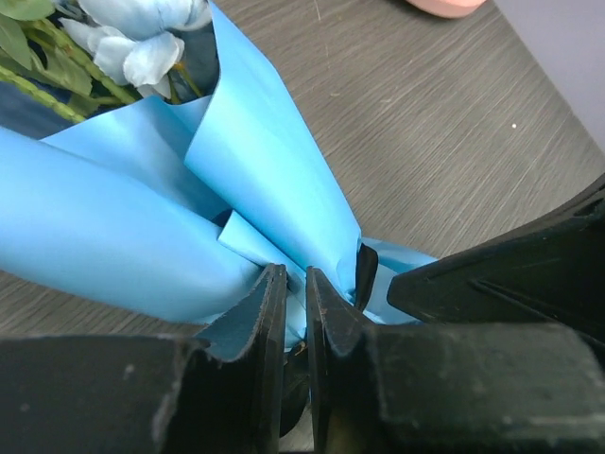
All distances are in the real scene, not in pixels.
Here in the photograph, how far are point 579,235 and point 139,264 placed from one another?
0.14 meters

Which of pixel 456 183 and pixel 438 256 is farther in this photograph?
pixel 456 183

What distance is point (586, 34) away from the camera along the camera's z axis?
40.6 cm

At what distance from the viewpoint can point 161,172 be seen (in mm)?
143

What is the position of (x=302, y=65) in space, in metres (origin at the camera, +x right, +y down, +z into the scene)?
(0.000, -0.122, 0.275)

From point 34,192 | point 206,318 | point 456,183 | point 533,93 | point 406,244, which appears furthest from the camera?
point 533,93

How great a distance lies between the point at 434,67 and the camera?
1.115 feet

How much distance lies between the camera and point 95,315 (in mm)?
182

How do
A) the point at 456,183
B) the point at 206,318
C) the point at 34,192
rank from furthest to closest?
the point at 456,183, the point at 206,318, the point at 34,192

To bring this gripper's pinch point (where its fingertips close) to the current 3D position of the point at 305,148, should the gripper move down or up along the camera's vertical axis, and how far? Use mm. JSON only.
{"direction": "up", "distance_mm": 55}

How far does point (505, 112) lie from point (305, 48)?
221mm

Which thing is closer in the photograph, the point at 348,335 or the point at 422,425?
the point at 422,425

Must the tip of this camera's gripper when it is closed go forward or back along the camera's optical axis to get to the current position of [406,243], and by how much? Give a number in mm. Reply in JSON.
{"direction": "forward", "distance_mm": 125}

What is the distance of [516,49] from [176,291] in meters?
0.45

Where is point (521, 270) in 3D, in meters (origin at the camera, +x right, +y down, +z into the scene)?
(0.076, 0.015, 0.128)

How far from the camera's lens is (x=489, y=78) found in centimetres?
37.3

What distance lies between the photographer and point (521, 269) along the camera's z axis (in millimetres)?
128

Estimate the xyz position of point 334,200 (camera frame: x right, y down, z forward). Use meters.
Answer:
(0.015, -0.014, 0.177)

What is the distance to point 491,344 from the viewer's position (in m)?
0.03

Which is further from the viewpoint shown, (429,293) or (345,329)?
(429,293)

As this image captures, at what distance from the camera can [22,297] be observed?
0.561 feet

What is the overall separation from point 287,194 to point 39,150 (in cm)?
8.5

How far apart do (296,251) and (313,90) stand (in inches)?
6.31

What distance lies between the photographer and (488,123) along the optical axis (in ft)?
1.16

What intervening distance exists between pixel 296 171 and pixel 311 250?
1.35 inches

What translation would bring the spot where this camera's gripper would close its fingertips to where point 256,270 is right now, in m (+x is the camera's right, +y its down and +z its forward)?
(-0.015, -0.002, 0.001)

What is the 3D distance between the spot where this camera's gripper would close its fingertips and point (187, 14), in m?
0.12
